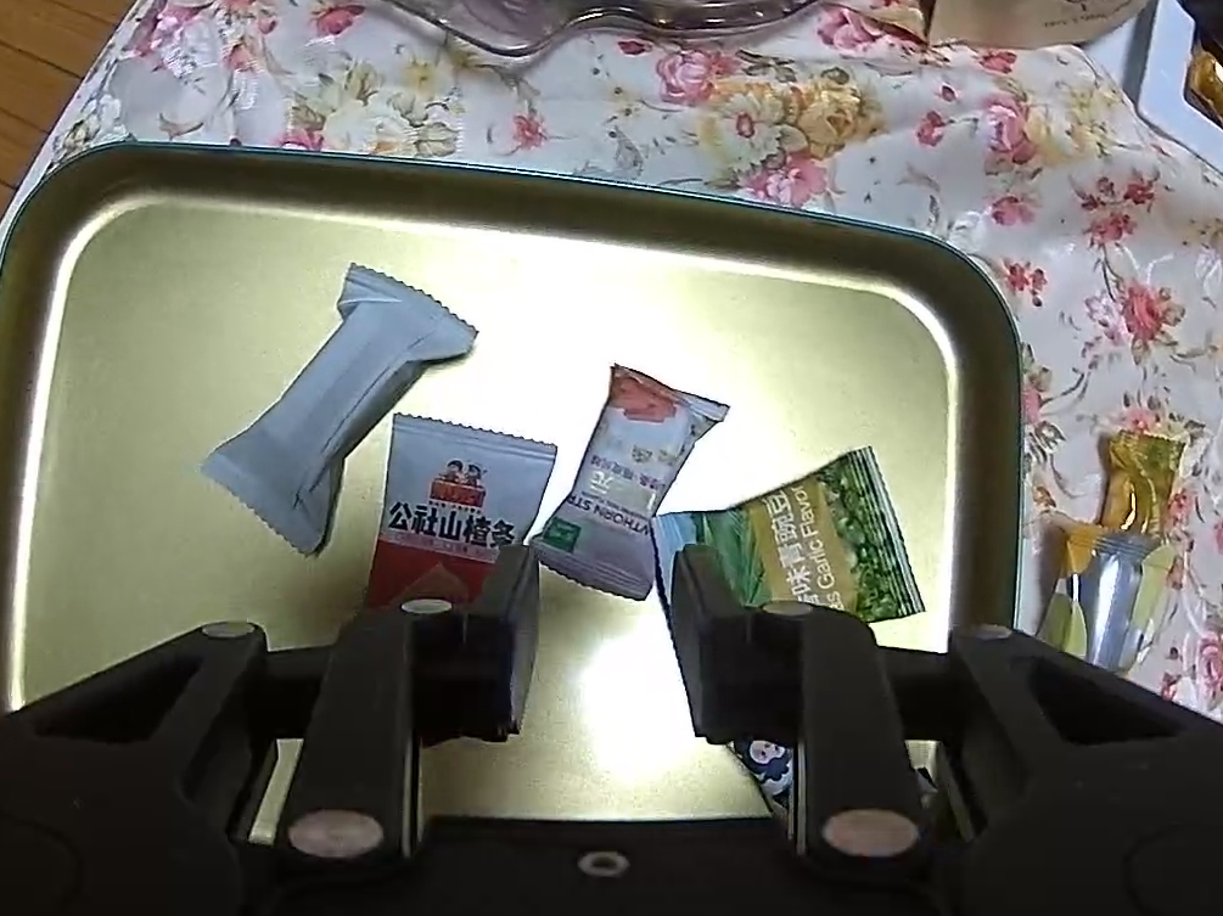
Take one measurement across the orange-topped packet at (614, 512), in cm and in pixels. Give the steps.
Real span ≈ 6.0 cm
Opposite edges: (584, 585), (668, 387)
Span in the image = √((668 − 584)² + (585 − 387)²) = 215 px
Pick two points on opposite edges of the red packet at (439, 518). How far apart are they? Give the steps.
Real span ≈ 4.0 cm
Opposite edges: (382, 509), (525, 532)
Span in the image = √((525 − 382)² + (532 − 509)²) = 145 px
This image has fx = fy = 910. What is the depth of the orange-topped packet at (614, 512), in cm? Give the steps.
Depth = focal length × real span ÷ span in the image = 910 × 6.0 ÷ 215 = 25.4 cm
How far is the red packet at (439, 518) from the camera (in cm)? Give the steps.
Depth = focal length × real span ÷ span in the image = 910 × 4.0 ÷ 145 = 25.1 cm
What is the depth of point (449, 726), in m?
0.099
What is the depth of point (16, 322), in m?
0.227
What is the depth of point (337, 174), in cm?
24.6
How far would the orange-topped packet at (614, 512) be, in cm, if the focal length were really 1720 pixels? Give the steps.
Depth = focal length × real span ÷ span in the image = 1720 × 6.0 ÷ 215 = 48.0 cm
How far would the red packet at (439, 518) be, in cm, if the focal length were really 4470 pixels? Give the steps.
Depth = focal length × real span ÷ span in the image = 4470 × 4.0 ÷ 145 = 123.3 cm
